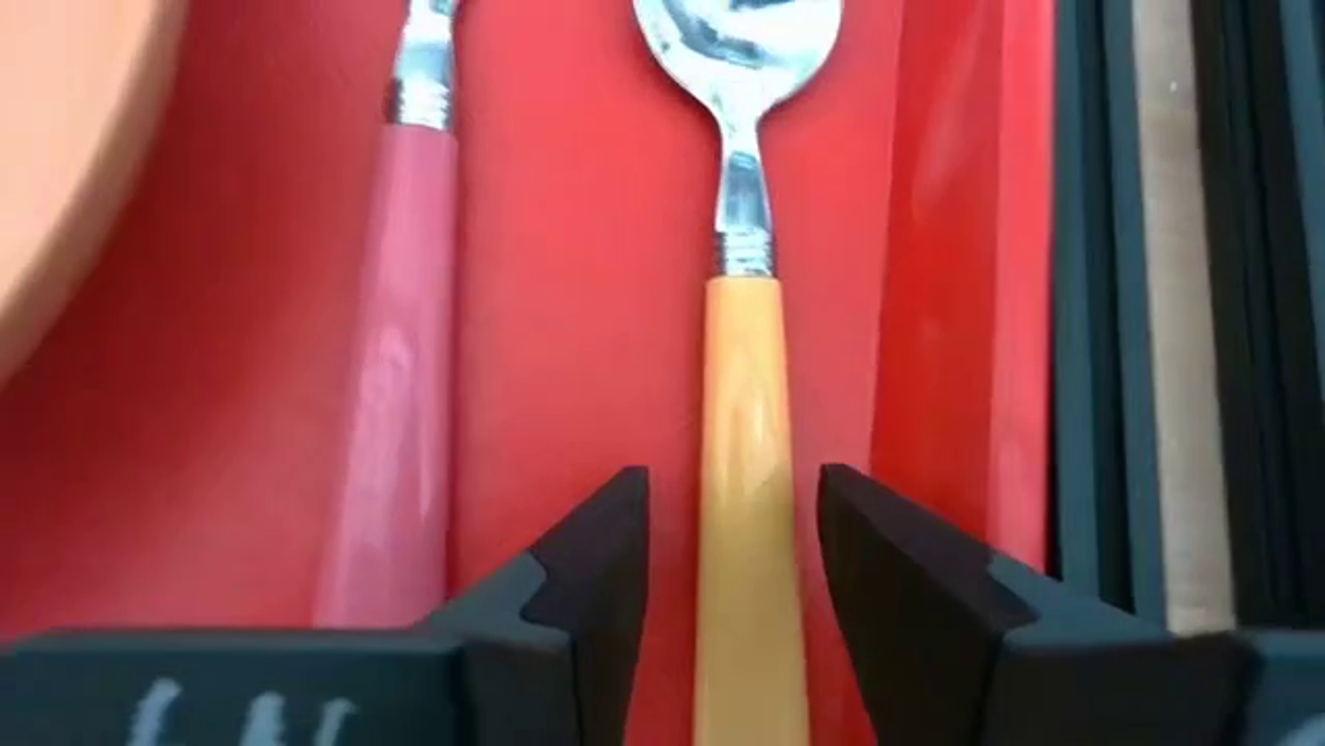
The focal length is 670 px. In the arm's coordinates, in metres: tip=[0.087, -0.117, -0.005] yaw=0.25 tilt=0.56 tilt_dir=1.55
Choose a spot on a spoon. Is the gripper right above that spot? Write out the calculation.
Spoon: at (738, 311)
Where the gripper would land: (730, 487)
Gap right in the image ≈ 0.001 m
Gap up in the image ≈ 0.029 m
Image right, in the arm's axes = (cos(yaw), sin(yaw)) = (cos(0.25), sin(0.25)) = (0.969, 0.247)
Image up, in the arm's axes = (-sin(yaw), cos(yaw)) = (-0.247, 0.969)
Move = gap right × image right + gap up × image up = 0.001 × (0.969, 0.247) + 0.029 × (-0.247, 0.969) = (-0.006, 0.028) m
Goal = tip + move = (0.087, -0.117) + (-0.006, 0.028) = (0.081, -0.089) m
Length of the move = √((-0.006)² + 0.028²) = 0.029 m
Lined up (within 0.02 m)? 0.029 ≥ 0.02, so no
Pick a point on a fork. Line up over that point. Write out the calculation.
Fork: at (394, 311)
Where the gripper would land: (730, 487)
Gap right in the image ≈ -0.052 m
Gap up in the image ≈ 0.026 m
Image right, in the arm's axes = (cos(yaw), sin(yaw)) = (cos(0.25), sin(0.25)) = (0.969, 0.247)
Image up, in the arm's axes = (-sin(yaw), cos(yaw)) = (-0.247, 0.969)
Move = gap right × image right + gap up × image up = -0.052 × (0.969, 0.247) + 0.026 × (-0.247, 0.969) = (-0.057, 0.012) m
Goal = tip + move = (0.087, -0.117) + (-0.057, 0.012) = (0.030, -0.105) m
Length of the move = √((-0.057)² + 0.012²) = 0.058 m
Lined up before moving (within 0.02 m)? 0.058 ≥ 0.02, so no
